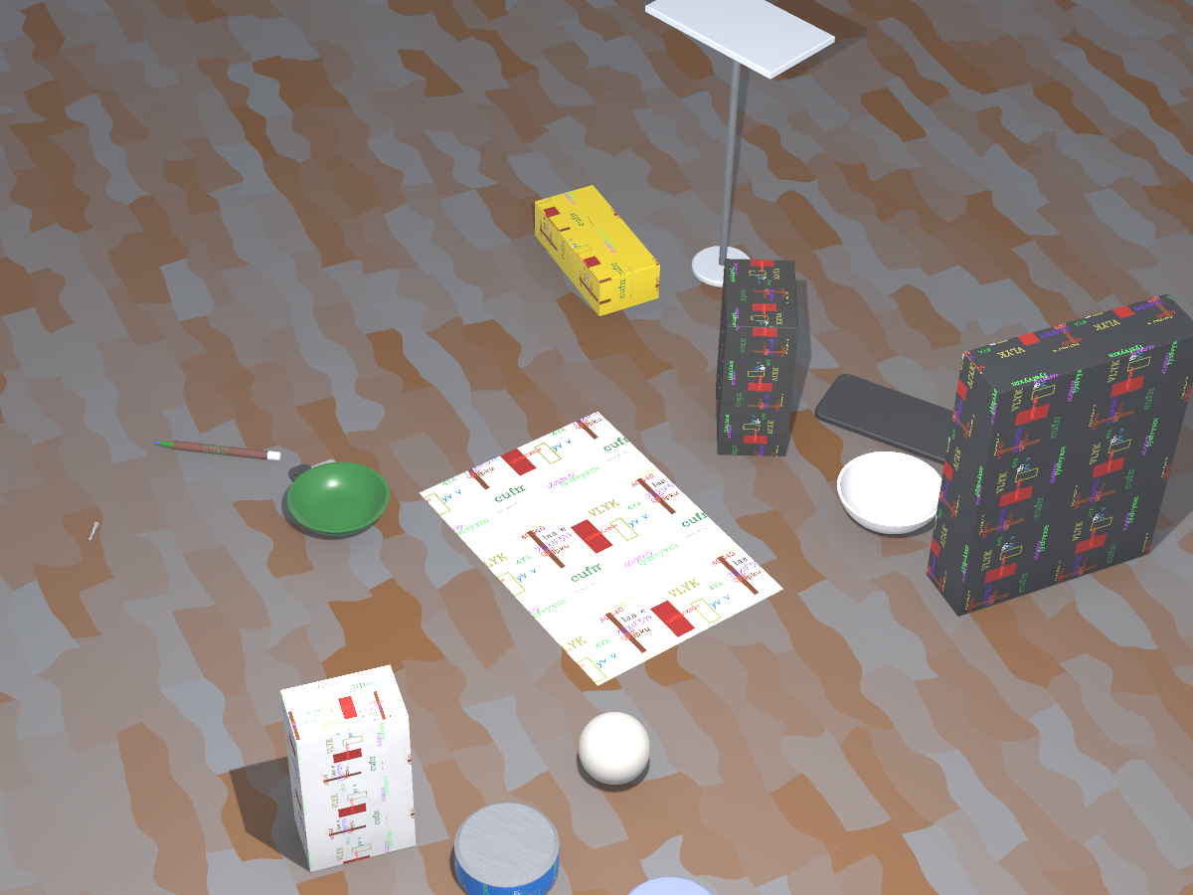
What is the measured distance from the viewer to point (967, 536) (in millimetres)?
2014

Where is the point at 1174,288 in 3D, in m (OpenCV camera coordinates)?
(0.619, -0.170, 2.436)

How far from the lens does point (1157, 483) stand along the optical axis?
207.1 cm

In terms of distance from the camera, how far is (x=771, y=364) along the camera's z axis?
2.149 m

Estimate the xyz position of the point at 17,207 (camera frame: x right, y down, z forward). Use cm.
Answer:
(-63.8, -26.4, 250.5)

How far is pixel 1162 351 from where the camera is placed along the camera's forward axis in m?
1.947

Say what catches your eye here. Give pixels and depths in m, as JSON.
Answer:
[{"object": "pen", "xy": [222, 449], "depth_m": 2.211}]

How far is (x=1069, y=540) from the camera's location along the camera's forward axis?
2.070m

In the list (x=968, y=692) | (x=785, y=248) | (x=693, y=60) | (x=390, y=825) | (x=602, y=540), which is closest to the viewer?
(x=390, y=825)

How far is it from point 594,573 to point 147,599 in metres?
0.409

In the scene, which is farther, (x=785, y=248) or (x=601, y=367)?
(x=785, y=248)

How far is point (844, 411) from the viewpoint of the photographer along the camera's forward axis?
226.8 cm

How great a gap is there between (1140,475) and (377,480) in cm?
70.8

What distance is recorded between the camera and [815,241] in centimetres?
248.6

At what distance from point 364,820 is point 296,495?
1.381ft

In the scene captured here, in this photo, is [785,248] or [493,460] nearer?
[493,460]

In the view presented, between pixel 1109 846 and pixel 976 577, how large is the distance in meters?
0.281

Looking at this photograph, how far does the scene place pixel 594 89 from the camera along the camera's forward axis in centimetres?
269.7
